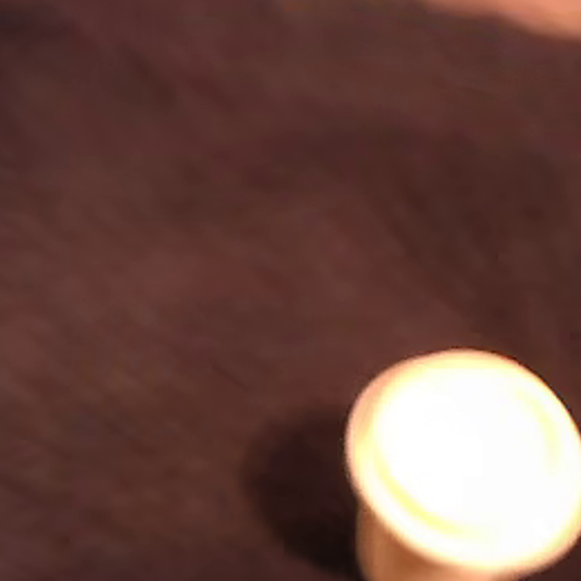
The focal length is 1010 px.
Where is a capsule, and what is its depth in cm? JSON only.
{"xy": [468, 479], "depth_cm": 15.4}
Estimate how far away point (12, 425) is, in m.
0.190
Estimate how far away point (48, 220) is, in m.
0.224
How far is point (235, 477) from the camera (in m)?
0.190
